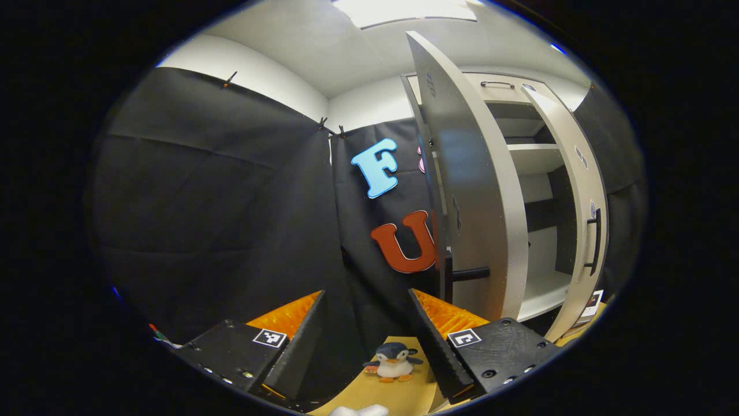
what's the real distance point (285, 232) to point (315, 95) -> approximately 155.6 centimeters
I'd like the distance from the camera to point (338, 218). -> approximately 102.2 centimeters
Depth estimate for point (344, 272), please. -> approximately 99.5 centimeters
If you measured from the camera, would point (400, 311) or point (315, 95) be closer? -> point (400, 311)
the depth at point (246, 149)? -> approximately 51.2 centimeters
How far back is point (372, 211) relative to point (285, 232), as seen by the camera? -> approximately 31.2 centimeters
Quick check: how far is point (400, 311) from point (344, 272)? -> approximately 41.3 centimeters
